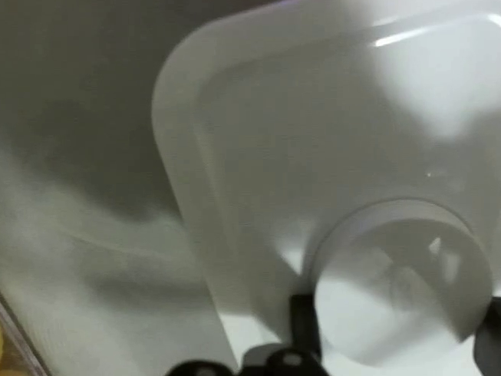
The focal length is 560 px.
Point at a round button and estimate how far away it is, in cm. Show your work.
Position in the image: (400, 270)
Edge pixels: (315, 291), (491, 274)
Apparent span = sqrt((491 - 315)^2 + (291 - 274)^2) = 177 px
Physical span ≈ 4.8 cm
Distance = focal length * physical span / apparent span = 560 * 4.8 / 177 = 15.2 cm
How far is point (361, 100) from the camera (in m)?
0.141
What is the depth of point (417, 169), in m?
0.150
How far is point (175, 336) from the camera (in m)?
0.215
